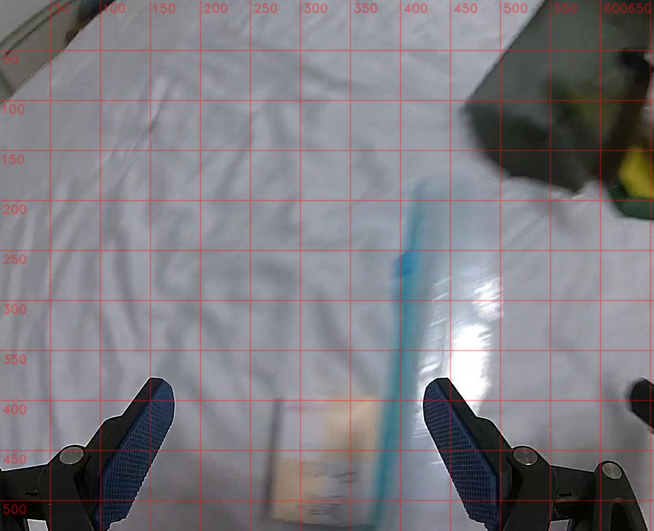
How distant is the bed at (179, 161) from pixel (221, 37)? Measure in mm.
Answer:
The distance is about 257 millimeters.
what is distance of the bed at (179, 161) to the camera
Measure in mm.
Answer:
It's about 258 millimeters away.
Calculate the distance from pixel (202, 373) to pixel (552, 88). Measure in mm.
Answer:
approx 300 millimeters
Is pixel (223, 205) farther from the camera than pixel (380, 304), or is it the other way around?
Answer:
Pixel (223, 205), it's more distant.
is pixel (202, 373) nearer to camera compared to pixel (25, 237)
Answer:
yes
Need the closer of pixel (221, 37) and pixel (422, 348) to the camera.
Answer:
Closer: pixel (422, 348)
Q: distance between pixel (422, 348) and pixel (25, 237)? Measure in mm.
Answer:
The distance is about 332 millimeters.
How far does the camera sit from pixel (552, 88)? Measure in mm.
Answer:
I'd estimate 190 millimeters.
